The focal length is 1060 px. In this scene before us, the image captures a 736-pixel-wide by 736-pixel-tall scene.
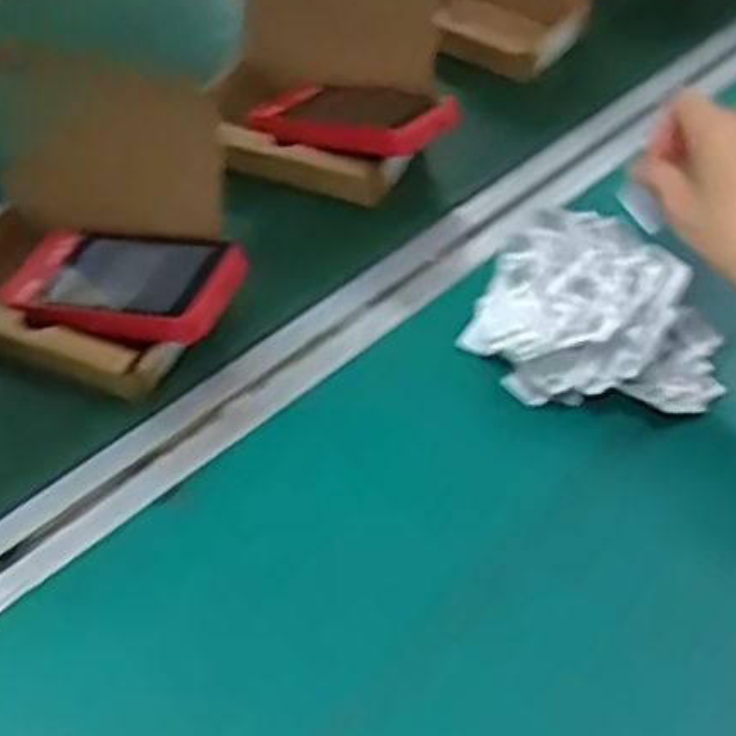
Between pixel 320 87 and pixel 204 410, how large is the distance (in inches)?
9.93

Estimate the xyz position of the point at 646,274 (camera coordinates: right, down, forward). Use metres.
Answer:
(0.139, -0.047, 0.525)

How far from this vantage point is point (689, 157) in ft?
1.780

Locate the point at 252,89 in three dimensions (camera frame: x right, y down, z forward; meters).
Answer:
(-0.079, -0.190, 0.718)

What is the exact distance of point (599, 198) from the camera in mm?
611

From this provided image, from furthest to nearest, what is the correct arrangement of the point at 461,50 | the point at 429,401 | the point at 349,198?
the point at 461,50
the point at 349,198
the point at 429,401

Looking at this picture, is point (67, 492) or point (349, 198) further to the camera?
point (349, 198)

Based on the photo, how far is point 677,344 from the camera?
573 millimetres

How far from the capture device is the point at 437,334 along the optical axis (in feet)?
1.886

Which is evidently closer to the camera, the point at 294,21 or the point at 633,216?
the point at 633,216

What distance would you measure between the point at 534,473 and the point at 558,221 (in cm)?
13.1

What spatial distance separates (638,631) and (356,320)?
0.715 feet

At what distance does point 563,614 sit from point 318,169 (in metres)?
0.294

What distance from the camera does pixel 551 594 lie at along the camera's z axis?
1.793 ft

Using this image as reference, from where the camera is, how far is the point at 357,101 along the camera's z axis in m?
0.691

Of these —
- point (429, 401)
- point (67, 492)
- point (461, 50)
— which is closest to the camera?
point (67, 492)

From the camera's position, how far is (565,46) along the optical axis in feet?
2.449

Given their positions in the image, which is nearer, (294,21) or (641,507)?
(641,507)

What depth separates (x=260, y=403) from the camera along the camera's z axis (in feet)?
1.815

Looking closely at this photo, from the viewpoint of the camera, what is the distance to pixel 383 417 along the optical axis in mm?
578

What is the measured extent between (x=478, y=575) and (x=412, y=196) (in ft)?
0.797

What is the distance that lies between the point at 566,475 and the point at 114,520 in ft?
0.736

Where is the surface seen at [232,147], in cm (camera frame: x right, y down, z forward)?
(-8.4, -13.6, 65.2)
